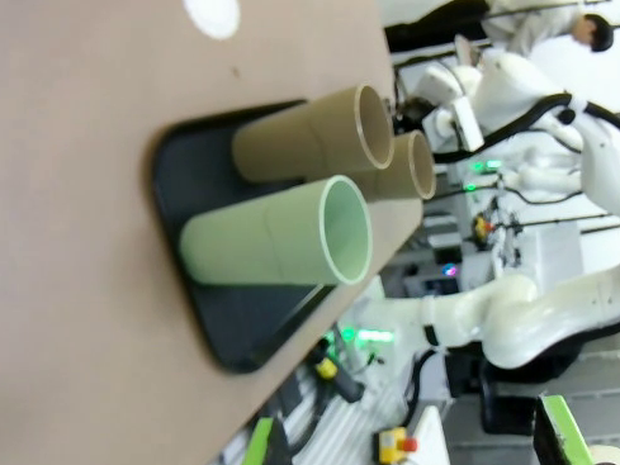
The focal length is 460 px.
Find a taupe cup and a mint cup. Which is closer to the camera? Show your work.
Taupe cup: pixel (336, 133), depth ~ 41.4 cm
Mint cup: pixel (302, 235), depth ~ 33.1 cm
Depths: 33.1 < 41.4
Closer to the camera: mint cup
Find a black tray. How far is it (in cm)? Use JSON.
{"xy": [249, 322], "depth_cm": 48.3}
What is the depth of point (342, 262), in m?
0.392
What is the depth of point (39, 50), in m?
0.265
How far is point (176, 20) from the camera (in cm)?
40.6
